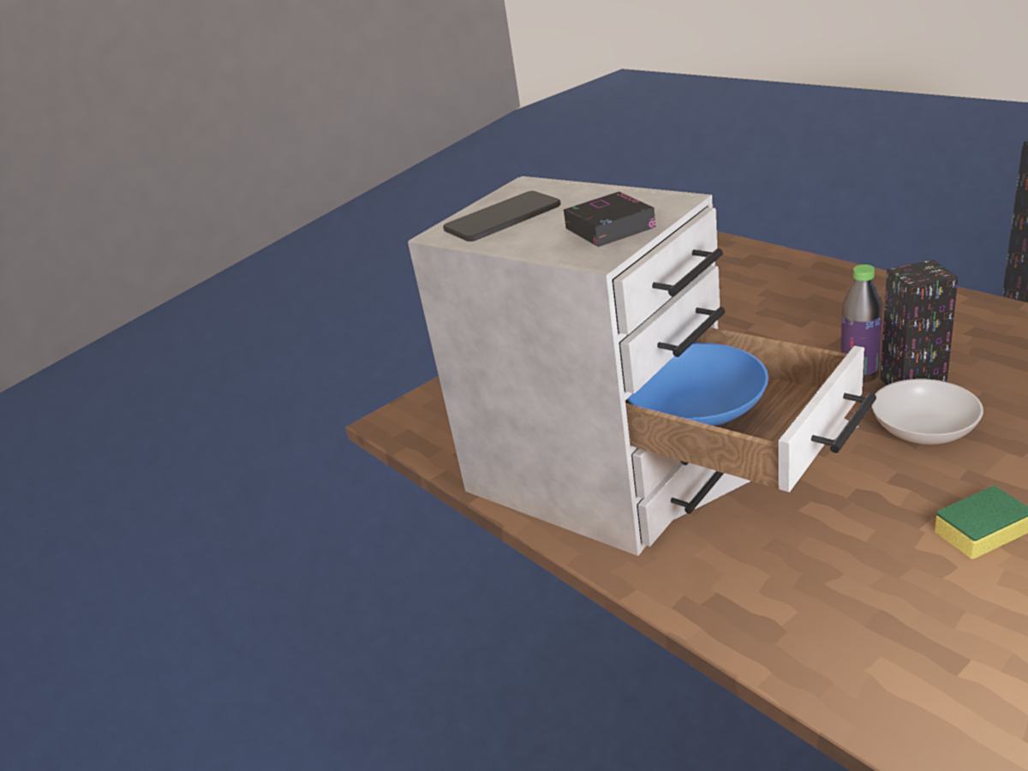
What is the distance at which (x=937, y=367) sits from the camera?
1398mm

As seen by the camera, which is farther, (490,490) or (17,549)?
(17,549)

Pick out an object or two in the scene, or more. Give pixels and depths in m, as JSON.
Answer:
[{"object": "bowl", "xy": [705, 385], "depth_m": 1.217}]

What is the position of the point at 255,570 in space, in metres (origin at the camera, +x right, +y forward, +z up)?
(-0.749, 2.642, -0.538)

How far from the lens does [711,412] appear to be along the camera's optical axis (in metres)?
1.161

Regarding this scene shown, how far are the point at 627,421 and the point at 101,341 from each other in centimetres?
372.8

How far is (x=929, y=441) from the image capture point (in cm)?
128.3

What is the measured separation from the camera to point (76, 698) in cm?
232.2

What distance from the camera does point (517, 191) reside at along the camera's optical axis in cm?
128.7

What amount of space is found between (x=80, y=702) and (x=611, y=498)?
1783 millimetres

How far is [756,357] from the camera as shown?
118.3 cm

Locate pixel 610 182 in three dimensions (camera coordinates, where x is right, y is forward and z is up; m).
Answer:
(0.528, 4.993, 1.116)

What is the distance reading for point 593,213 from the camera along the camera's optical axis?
1096 millimetres

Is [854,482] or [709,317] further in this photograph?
[854,482]

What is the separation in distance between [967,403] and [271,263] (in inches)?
155.98

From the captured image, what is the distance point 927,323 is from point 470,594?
144.5cm

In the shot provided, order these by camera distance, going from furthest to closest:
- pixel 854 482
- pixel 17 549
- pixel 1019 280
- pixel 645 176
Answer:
pixel 645 176, pixel 1019 280, pixel 17 549, pixel 854 482

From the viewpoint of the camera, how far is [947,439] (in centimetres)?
127.7
